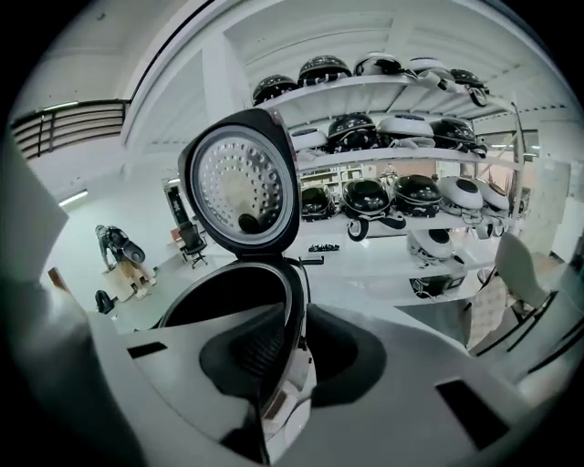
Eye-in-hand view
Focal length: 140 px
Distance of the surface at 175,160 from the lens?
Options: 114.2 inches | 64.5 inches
114.2 inches
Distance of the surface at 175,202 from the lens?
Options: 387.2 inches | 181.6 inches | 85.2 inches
181.6 inches
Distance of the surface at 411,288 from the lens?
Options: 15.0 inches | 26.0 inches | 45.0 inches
45.0 inches
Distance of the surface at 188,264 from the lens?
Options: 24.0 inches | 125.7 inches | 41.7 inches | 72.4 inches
125.7 inches
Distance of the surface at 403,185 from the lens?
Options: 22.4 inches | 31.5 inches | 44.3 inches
31.5 inches
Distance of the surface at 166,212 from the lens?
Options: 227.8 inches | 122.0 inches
122.0 inches
